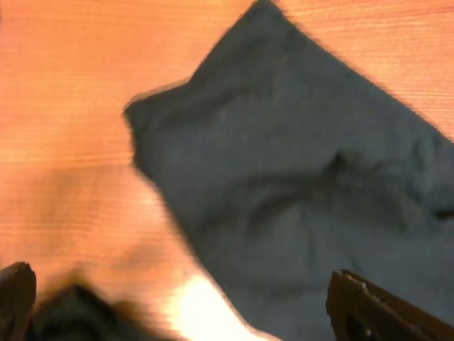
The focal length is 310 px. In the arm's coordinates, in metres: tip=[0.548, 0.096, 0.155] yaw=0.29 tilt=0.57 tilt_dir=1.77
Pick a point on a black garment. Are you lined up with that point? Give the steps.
Black garment: at (316, 184)
Going straight down, the gripper lands at: (171, 233)
Offset right in the image ≈ 0.124 m
Offset up in the image ≈ 0.041 m
Image right, in the arm's axes = (cos(yaw), sin(yaw)) = (cos(0.29), sin(0.29)) = (0.958, 0.286)
Image up, in the arm's axes = (-sin(yaw), cos(yaw)) = (-0.286, 0.958)
Move = offset right · image right + offset up · image up = 0.124 · (0.958, 0.286) + 0.041 · (-0.286, 0.958) = (0.107, 0.075) m
Target = tip + move = (0.548, 0.096) + (0.107, 0.075) = (0.655, 0.171) m
Distance to move = √(0.107² + 0.075²) = 0.131 m
Lined up (within 0.02 m)? 0.131 ≥ 0.02, so no
